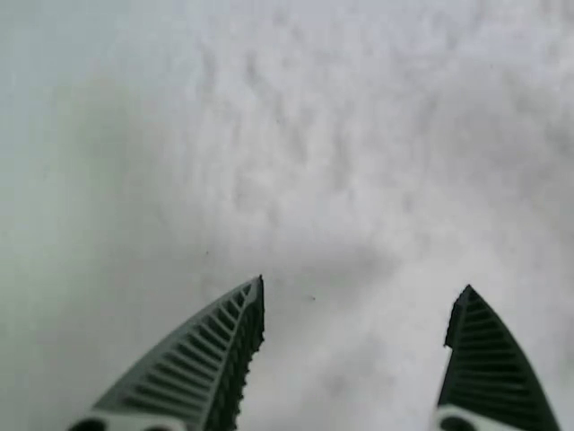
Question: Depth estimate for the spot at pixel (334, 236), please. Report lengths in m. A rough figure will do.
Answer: 0.15

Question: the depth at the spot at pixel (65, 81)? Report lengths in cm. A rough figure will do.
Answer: 17

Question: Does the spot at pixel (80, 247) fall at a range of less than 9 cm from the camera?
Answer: No

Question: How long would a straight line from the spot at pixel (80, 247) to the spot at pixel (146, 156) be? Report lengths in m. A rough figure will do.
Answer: 0.05

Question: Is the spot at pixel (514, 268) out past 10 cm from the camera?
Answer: Yes

